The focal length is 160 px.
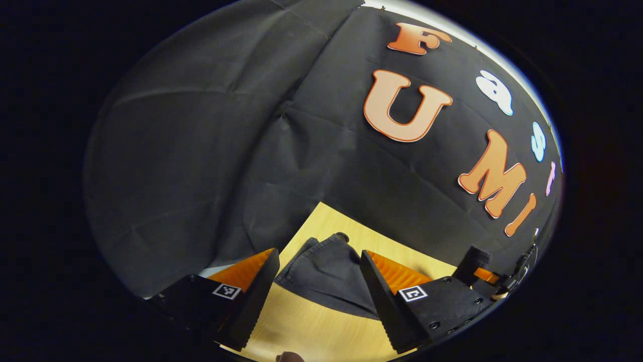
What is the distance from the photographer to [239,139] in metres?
0.459

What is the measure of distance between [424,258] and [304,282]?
0.680 metres

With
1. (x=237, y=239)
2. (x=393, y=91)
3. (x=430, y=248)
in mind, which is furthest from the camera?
(x=237, y=239)

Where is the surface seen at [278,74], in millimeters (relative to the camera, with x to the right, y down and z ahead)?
(-139, -404, 388)

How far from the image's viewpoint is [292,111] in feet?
1.934

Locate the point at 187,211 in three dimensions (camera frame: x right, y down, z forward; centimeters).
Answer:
(-44.6, 10.1, 39.0)

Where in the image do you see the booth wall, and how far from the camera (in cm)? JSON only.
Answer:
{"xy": [201, 150], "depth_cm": 35.1}

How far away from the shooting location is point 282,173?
2.395 feet

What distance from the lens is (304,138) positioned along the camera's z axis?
0.665m

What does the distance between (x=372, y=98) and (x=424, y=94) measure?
0.746ft

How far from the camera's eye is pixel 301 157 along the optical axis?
0.716 metres

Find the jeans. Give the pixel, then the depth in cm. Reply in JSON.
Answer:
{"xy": [326, 271], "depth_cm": 37.8}

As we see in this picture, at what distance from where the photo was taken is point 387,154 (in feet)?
2.028

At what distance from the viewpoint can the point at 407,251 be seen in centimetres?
63.4

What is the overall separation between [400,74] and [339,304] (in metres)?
0.905

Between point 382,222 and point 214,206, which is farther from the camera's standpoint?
point 382,222

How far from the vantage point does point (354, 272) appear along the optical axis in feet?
1.338

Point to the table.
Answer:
(312, 326)

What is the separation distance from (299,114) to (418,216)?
706 mm

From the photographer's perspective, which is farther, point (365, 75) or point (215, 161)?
point (365, 75)
